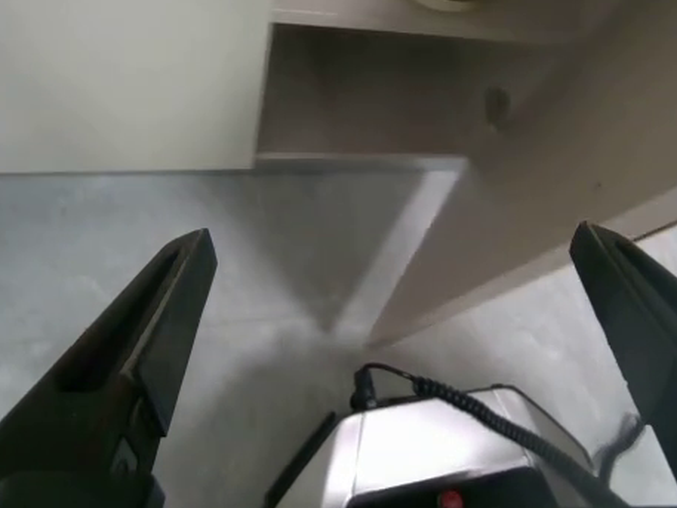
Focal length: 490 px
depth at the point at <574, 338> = 90.3 cm
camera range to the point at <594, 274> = 12.4 cm
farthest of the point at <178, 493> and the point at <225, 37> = the point at <178, 493>
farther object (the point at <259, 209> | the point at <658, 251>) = the point at <658, 251>
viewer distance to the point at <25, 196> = 74.4 cm
